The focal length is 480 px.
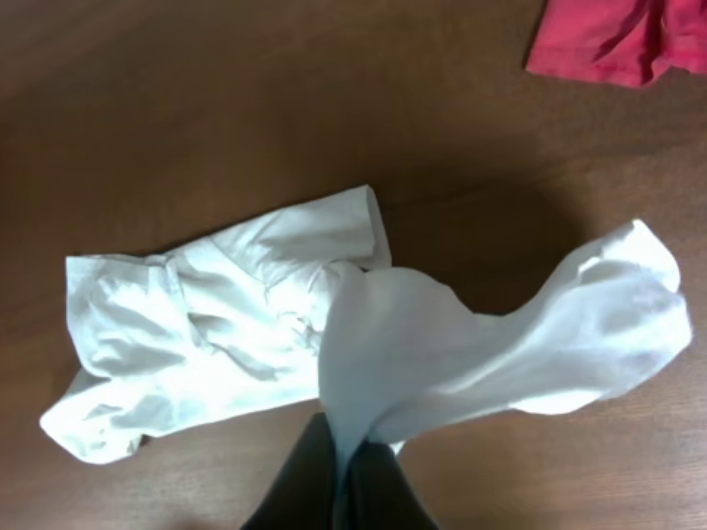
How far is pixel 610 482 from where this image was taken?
0.357 metres

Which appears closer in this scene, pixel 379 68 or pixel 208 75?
pixel 379 68

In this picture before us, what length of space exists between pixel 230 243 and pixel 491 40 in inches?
10.89

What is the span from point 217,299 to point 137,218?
0.459 ft

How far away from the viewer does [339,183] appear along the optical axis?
0.416m

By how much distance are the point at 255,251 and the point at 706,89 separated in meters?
0.358

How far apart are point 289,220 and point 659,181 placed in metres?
0.284

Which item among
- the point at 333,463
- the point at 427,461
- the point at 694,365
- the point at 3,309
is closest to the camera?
the point at 333,463

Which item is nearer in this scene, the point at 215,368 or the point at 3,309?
the point at 215,368

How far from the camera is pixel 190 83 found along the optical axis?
461 mm

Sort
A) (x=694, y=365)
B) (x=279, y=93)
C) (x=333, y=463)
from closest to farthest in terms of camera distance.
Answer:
(x=333, y=463) → (x=694, y=365) → (x=279, y=93)

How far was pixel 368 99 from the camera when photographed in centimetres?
40.5

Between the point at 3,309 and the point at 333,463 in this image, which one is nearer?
the point at 333,463

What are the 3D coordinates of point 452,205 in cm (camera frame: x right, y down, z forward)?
(7.9, -4.8, 38.6)

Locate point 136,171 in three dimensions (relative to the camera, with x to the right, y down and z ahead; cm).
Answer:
(-22.6, -9.7, 48.7)

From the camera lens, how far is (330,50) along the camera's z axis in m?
0.414

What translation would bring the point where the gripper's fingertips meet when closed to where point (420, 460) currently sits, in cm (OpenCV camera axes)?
(5.9, 12.9, 30.8)

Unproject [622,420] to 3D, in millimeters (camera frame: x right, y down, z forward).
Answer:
(196, 114, 353)

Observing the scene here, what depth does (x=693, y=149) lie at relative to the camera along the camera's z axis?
332mm

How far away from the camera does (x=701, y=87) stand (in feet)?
1.079

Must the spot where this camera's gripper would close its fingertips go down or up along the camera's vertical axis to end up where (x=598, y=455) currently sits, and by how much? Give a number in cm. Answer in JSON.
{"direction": "down", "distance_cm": 10.7}

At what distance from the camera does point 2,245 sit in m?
0.557

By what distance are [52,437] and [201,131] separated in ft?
1.298

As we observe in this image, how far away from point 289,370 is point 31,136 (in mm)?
410

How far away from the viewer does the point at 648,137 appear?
0.340m

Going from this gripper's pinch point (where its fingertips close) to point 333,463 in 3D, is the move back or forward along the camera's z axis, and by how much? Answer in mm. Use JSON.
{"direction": "back", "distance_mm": 20}

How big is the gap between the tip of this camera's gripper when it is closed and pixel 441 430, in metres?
0.326
